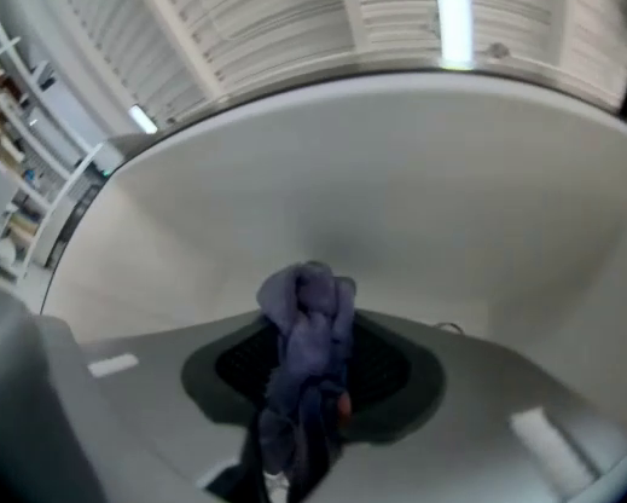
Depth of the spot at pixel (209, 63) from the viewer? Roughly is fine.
It's 43 in away.
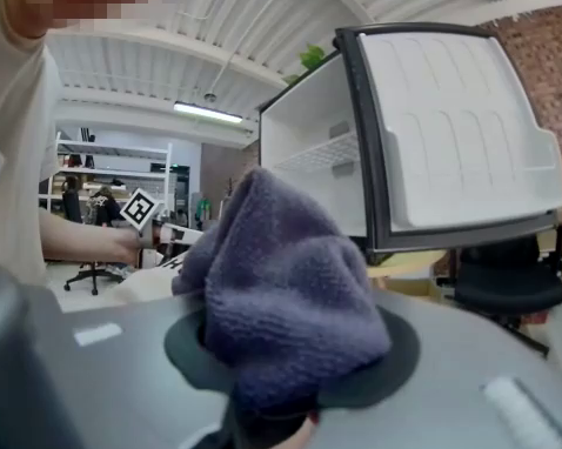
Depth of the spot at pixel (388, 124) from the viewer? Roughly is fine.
It's 9 in away.
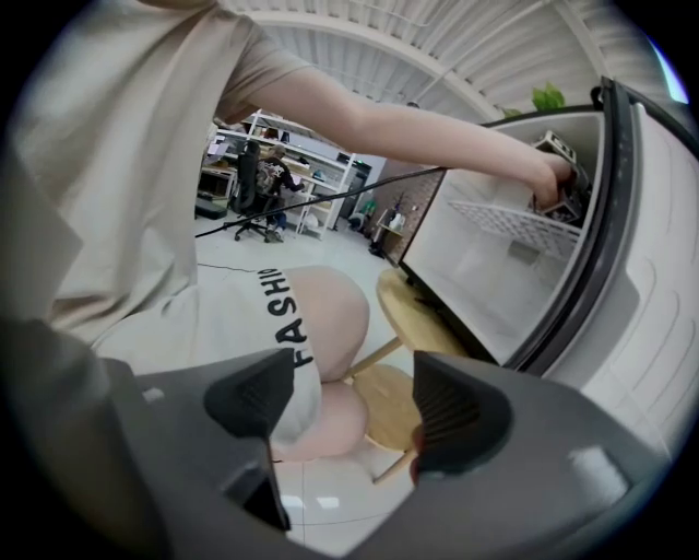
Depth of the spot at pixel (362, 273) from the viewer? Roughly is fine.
It's 100 in away.
